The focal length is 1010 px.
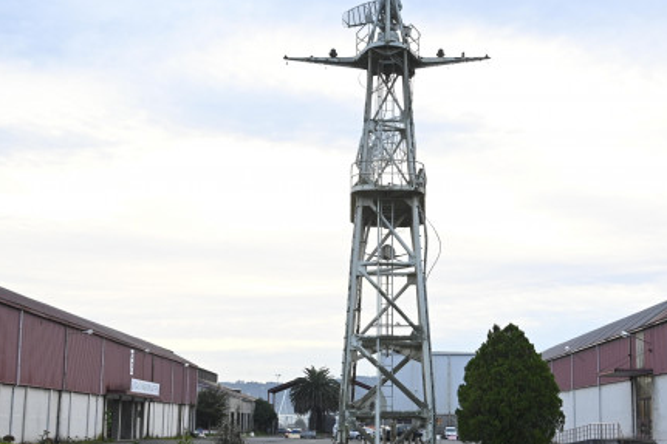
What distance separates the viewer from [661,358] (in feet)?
125

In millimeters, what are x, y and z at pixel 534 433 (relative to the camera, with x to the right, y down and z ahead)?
(4713, 4965, 23370)

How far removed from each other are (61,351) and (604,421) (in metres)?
24.8

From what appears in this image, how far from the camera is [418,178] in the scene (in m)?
27.5

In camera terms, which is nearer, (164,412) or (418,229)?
(418,229)

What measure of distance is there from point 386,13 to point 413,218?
6.37 metres

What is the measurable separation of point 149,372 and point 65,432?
53.3 feet

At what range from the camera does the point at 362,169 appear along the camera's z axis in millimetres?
27774

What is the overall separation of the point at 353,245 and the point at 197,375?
52.6m

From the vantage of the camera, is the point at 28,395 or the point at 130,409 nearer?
the point at 28,395

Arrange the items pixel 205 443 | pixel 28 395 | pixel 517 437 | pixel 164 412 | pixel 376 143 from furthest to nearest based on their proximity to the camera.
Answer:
1. pixel 164 412
2. pixel 205 443
3. pixel 28 395
4. pixel 376 143
5. pixel 517 437

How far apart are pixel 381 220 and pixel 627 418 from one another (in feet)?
70.0

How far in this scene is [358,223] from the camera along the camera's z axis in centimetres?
2754

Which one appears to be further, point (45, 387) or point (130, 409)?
point (130, 409)

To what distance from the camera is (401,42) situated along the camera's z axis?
28865 millimetres

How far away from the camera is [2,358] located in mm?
37840

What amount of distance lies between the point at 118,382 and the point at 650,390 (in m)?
27.8

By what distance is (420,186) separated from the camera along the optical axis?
1077 inches

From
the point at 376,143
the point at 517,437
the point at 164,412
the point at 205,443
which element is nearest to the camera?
the point at 517,437

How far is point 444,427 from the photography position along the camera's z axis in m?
76.7

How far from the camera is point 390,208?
1109 inches

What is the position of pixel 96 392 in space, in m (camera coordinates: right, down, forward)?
(-11.59, 8.37, 50.02)

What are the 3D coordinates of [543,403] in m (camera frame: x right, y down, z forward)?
(4.98, 4.29, 23.63)
